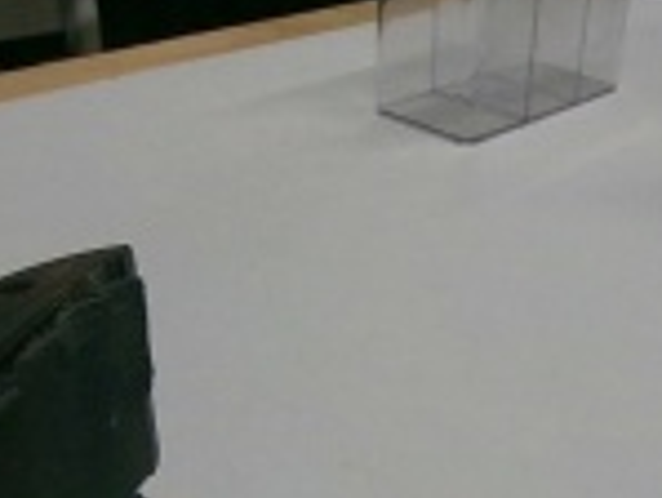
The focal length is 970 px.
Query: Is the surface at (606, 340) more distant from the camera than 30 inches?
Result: no
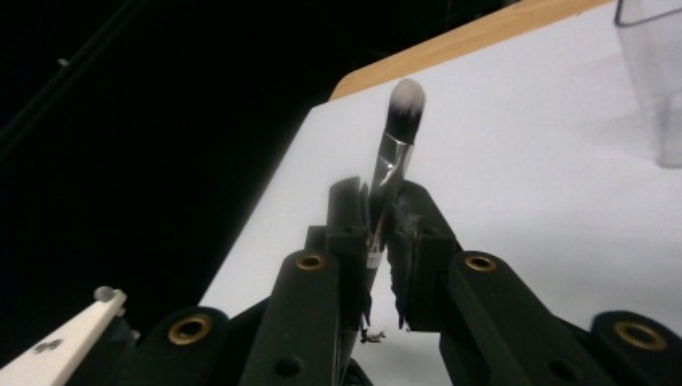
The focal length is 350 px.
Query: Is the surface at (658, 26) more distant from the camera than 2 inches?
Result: yes
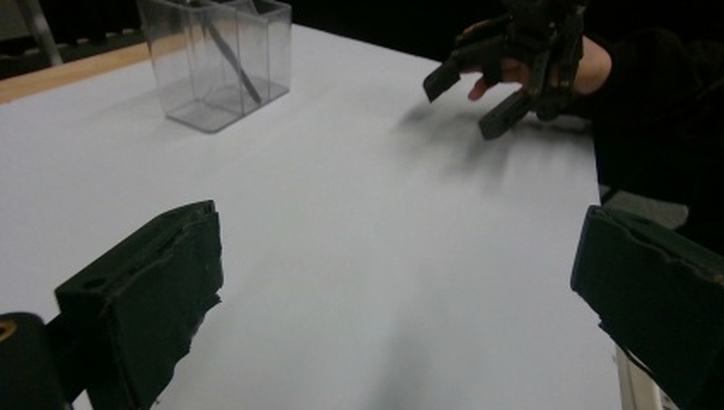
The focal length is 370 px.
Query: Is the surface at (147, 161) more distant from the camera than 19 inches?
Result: no
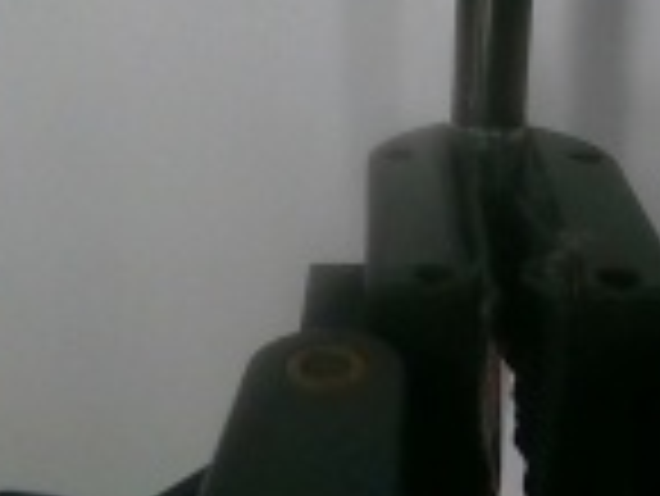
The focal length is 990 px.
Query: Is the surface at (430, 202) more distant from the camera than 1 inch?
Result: yes
